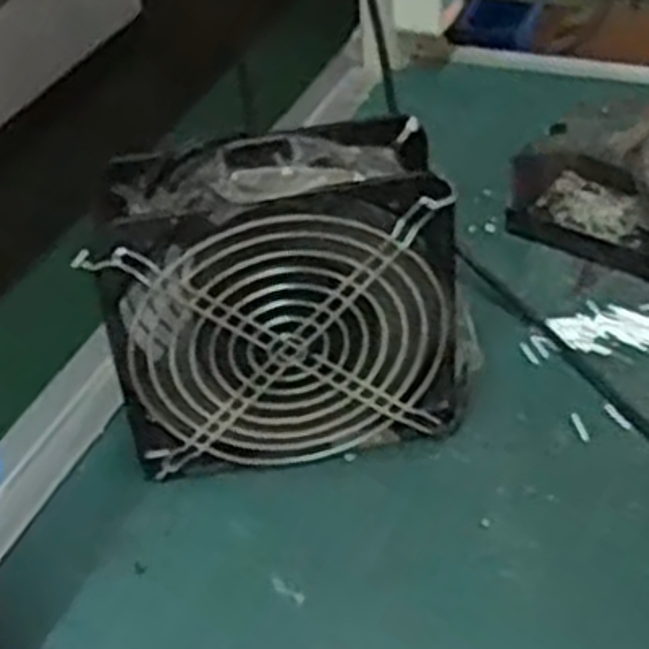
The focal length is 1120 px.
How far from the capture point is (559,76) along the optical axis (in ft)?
2.59

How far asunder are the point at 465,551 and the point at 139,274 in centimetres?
18.4

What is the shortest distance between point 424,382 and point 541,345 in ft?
0.31

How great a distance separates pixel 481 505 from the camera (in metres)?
0.51

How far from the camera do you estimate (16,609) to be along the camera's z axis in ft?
1.59

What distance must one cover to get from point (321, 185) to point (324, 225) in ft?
0.05

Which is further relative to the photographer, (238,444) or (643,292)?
(643,292)

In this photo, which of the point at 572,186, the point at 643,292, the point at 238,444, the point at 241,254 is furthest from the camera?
the point at 572,186

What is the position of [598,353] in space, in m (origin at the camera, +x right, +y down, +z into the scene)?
(0.138, 0.015, 0.576)

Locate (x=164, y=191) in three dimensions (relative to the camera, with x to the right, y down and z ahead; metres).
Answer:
(-0.069, -0.057, 0.475)

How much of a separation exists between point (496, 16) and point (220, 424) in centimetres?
62.2

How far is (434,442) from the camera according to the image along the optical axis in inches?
21.01

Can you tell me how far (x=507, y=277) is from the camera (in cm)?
61.9

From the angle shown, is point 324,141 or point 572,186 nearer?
point 324,141

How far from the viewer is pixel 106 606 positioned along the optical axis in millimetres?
484

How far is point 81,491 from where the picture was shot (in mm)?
528

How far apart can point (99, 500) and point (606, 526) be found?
23.0 centimetres

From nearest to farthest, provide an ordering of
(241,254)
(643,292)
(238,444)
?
(241,254) → (238,444) → (643,292)

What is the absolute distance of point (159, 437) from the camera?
508 millimetres

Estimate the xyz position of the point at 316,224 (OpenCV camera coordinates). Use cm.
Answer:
(-0.3, -4.0, 44.8)

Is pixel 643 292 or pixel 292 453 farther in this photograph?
pixel 643 292

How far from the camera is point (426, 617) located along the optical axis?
467 mm

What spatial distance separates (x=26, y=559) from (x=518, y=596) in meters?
0.22
